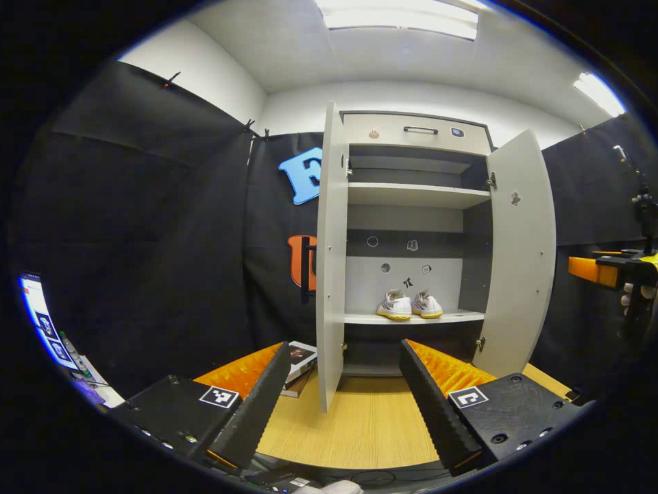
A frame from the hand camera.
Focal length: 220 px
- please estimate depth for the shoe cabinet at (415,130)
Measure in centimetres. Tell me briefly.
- From where the picture was taken, the shoe cabinet at (415,130) is about 54.2 centimetres away.
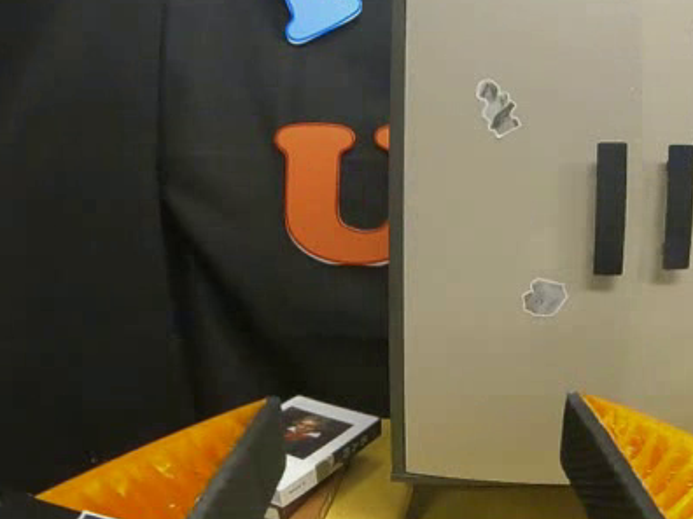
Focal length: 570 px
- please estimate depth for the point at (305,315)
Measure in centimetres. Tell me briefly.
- From where the picture was taken, the point at (305,315) is about 107.4 centimetres away.
